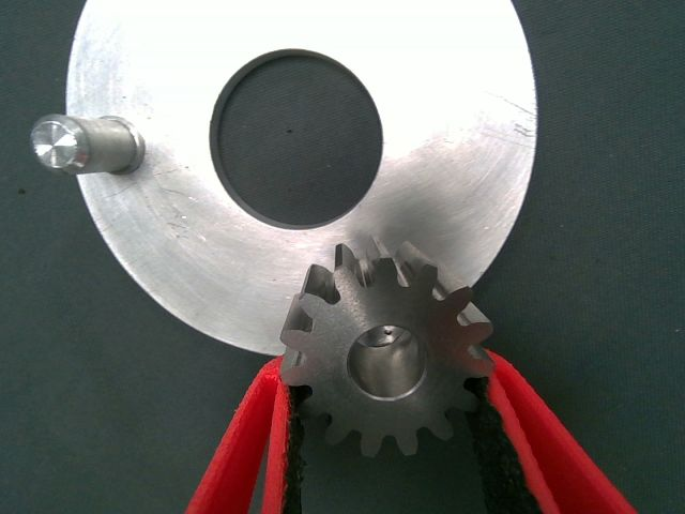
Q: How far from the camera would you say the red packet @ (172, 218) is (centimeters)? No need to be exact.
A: I don't see a red packet.
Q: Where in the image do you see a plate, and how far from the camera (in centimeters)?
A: (450, 140), 12 cm
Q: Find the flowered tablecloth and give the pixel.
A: This photo doesn't show any flowered tablecloth.
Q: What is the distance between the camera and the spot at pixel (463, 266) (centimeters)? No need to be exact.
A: 13 cm
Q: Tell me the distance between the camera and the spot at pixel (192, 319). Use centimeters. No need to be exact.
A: 14 cm
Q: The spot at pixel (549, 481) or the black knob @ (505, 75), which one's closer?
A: I can't answer that: there isn't a black knob in the photo.
